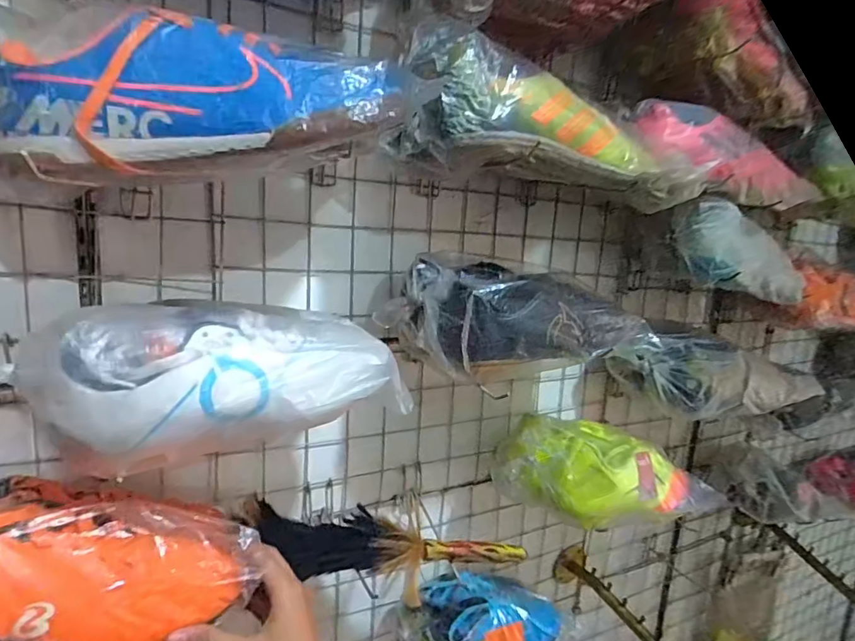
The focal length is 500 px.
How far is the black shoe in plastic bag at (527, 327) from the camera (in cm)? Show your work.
Edge pixels: (404, 283), (649, 333)
Real span ~ 27.3 cm
Apparent span = sqrt((649 - 404)**2 + (333 - 283)**2) = 250 px
Depth = focal length * real span / apparent span = 500 * 27.3 / 250 = 54.6 cm
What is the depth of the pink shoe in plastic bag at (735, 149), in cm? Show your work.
Edge pixels: (629, 122), (817, 188)
Real span ~ 24.2 cm
Apparent span = sqrt((817 - 629)**2 + (188 - 122)**2) = 199 px
Depth = focal length * real span / apparent span = 500 * 24.2 / 199 = 60.8 cm
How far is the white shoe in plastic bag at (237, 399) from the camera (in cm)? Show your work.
Edge pixels: (30, 409), (370, 333)
Real span ~ 26.5 cm
Apparent span = sqrt((370 - 30)**2 + (409 - 333)**2) = 348 px
Depth = focal length * real span / apparent span = 500 * 26.5 / 348 = 38.1 cm
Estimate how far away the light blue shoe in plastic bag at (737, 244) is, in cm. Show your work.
Edge pixels: (676, 206), (795, 305)
Real span ~ 20.5 cm
Apparent span = sqrt((795 - 676)**2 + (305 - 206)**2) = 155 px
Depth = focal length * real span / apparent span = 500 * 20.5 / 155 = 66.1 cm
